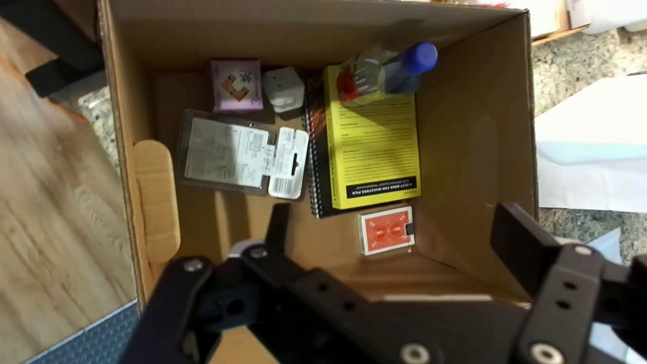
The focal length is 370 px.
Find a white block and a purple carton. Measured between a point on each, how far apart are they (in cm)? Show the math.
White block: at (283, 90), depth ≈ 49.6 cm
Purple carton: at (235, 84), depth ≈ 46.8 cm
Gap across the image ≈ 5.7 cm
Depth gap = 49.6 - 46.8 = 2.8 cm
Straight-line distance = √(gap across the image² + depth gap²) = √(5.7² + 2.8²) = 6.4 cm
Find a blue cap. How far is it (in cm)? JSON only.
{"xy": [422, 58], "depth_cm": 37.2}
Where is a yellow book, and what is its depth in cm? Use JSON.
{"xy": [373, 146], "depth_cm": 56.2}
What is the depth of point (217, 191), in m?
0.529
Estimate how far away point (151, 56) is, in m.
0.418
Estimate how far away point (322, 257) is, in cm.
59.0
